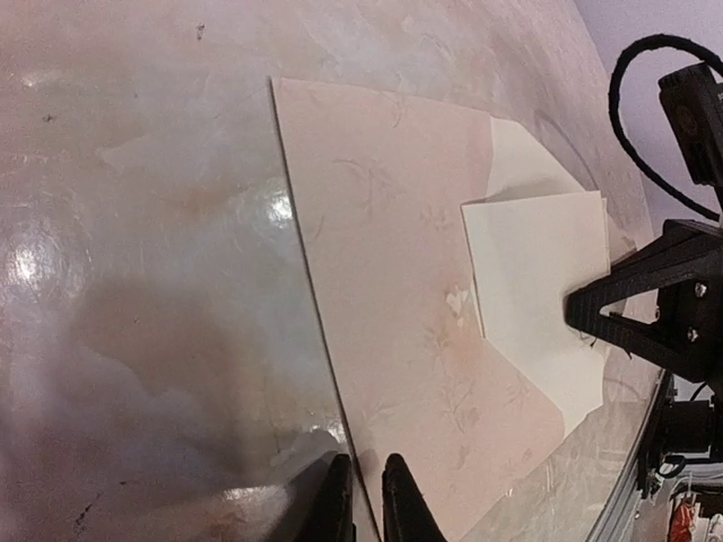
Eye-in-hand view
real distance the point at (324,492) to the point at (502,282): 10.6 cm.
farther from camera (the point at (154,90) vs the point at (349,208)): The point at (349,208).
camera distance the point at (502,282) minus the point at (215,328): 6.7 cm.
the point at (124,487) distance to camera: 6.3 cm.
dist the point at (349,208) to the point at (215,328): 4.9 cm.
